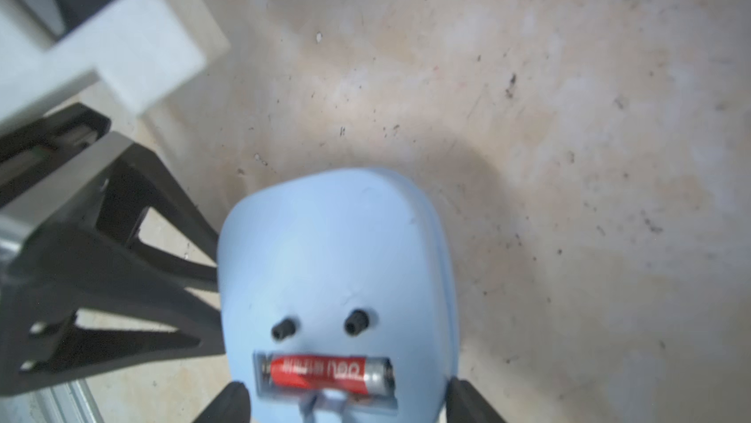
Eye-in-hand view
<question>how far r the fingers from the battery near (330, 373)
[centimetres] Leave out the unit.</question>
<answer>0.8</answer>
